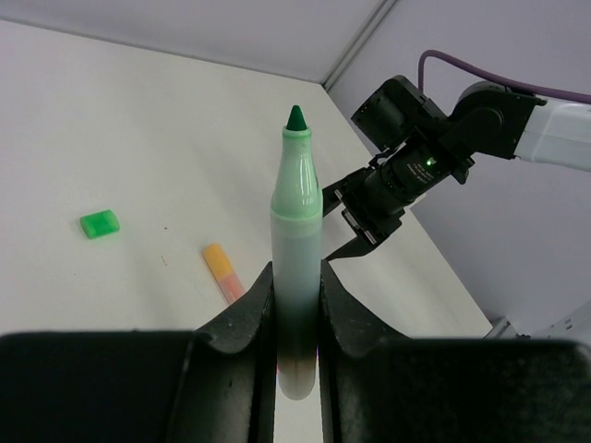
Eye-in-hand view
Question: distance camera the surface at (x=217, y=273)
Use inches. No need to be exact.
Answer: It's roughly 17 inches from the lens.

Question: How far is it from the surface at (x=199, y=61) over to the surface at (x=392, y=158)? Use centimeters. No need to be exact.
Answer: 47 centimeters or so.

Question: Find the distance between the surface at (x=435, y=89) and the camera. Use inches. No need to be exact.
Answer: The surface at (x=435, y=89) sits about 32 inches away.

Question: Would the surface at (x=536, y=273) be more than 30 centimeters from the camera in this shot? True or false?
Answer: true

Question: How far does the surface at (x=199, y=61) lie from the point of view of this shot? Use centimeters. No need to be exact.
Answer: The depth is 68 centimeters.

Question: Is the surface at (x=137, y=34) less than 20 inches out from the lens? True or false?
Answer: false

